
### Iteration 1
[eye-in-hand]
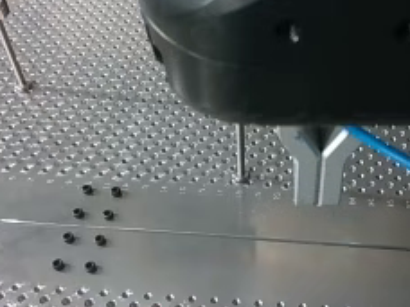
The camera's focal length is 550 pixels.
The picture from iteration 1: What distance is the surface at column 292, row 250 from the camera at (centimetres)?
52.4

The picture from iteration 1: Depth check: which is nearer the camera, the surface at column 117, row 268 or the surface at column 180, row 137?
surface at column 117, row 268


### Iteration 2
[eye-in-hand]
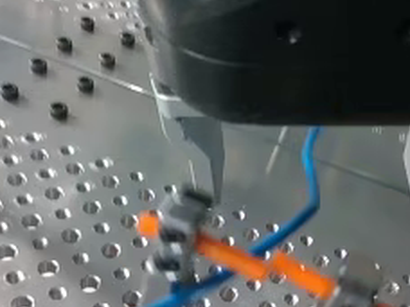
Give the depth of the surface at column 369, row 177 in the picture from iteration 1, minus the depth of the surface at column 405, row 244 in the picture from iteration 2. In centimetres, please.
27.2

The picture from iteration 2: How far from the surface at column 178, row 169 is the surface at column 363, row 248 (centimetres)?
11.5


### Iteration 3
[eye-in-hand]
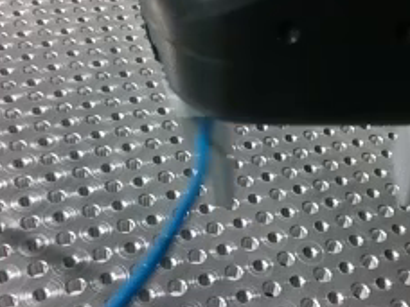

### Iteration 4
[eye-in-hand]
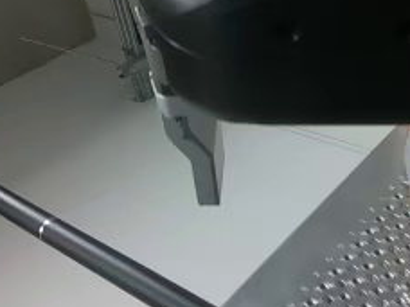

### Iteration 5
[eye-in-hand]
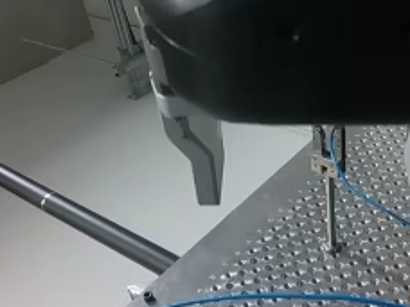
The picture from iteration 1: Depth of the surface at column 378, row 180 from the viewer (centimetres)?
57.2

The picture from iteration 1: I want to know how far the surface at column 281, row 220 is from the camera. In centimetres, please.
55.0

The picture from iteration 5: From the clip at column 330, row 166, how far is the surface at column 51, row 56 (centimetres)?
256.6

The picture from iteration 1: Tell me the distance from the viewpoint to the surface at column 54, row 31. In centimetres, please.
79.2

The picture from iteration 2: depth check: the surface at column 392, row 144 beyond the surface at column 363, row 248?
Yes.

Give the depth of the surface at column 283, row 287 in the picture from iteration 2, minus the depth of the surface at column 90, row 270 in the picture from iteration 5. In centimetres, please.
-138.1

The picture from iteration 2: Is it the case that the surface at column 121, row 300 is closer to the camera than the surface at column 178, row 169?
Yes.

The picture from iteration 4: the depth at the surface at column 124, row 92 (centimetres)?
235.9

